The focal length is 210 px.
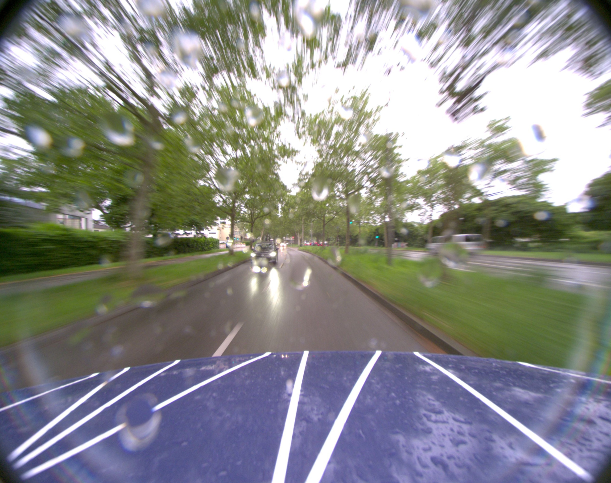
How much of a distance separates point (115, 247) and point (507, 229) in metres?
39.3

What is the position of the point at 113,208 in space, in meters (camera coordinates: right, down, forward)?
(-18.49, -3.40, 20.55)

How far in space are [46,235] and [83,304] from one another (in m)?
12.6

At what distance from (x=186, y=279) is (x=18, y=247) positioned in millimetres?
11088

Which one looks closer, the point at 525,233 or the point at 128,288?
the point at 128,288

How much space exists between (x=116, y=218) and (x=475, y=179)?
3678 cm

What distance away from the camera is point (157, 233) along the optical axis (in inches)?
900

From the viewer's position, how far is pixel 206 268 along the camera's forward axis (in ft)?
40.1

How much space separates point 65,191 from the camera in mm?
19825

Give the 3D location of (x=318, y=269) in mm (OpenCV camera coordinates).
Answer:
(610, 1383, 11445)

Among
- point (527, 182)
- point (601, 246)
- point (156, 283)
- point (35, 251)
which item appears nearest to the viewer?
point (156, 283)

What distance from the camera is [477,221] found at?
26493 mm

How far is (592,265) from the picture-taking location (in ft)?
36.7

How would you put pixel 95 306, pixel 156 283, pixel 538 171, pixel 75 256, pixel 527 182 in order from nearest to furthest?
1. pixel 95 306
2. pixel 156 283
3. pixel 75 256
4. pixel 538 171
5. pixel 527 182

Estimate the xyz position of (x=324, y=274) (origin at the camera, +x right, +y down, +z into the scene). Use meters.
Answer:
(0.79, 1.40, 9.80)

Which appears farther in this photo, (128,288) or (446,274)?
(128,288)

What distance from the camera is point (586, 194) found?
17.9 metres

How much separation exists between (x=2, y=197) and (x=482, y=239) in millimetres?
28799

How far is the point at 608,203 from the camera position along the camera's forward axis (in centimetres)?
1633

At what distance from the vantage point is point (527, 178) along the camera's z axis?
16719 millimetres

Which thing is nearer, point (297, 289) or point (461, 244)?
point (297, 289)

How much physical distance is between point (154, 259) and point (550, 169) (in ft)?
118

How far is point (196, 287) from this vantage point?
28.0ft
